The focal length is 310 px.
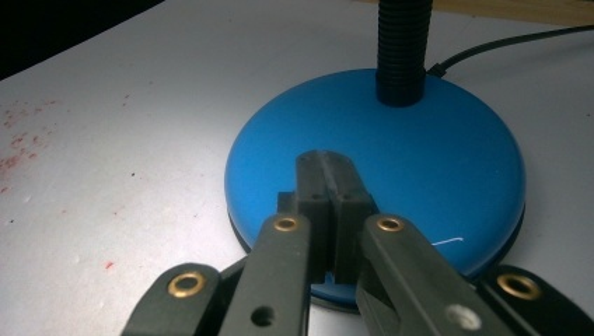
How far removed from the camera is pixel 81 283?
5.84 inches

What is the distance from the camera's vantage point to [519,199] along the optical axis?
0.117m

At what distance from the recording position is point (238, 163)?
0.150m

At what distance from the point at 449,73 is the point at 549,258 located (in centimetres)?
13.3

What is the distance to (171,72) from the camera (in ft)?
0.938

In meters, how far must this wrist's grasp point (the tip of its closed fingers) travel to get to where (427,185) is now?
0.045

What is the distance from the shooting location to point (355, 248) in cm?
7.9

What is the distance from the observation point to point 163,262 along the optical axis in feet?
0.487

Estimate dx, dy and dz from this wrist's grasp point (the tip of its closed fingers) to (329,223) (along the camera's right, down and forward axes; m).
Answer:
(0.000, 0.008, -0.030)

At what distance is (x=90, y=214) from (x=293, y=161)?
0.425 ft

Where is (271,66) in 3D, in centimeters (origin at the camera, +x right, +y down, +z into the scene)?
(-2.2, -8.7, 26.2)

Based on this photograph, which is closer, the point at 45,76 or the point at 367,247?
the point at 367,247

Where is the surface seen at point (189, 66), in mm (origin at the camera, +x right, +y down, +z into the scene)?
(-101, -96, 287)

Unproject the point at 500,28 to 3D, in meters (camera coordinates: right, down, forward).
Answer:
(0.162, -0.110, 0.239)

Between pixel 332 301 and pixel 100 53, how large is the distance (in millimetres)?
375

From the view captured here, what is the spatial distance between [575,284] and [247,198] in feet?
0.427

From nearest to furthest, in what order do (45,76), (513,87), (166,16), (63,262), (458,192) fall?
(458,192), (63,262), (513,87), (45,76), (166,16)

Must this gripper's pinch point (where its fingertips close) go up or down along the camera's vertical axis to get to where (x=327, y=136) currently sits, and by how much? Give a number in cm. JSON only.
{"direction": "up", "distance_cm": 2.2}

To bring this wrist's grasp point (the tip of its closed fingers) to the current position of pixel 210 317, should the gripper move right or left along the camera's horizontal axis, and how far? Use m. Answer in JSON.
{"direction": "left", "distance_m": 0.024}

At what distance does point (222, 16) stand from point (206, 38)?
6.1 centimetres

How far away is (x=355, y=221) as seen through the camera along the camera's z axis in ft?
0.258

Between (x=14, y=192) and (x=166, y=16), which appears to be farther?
(x=166, y=16)

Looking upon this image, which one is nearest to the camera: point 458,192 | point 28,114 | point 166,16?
point 458,192

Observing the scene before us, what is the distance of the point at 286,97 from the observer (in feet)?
0.583

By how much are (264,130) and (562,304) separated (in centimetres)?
13.3

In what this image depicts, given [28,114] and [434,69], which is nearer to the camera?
[434,69]

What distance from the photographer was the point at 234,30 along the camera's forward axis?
1.079 feet
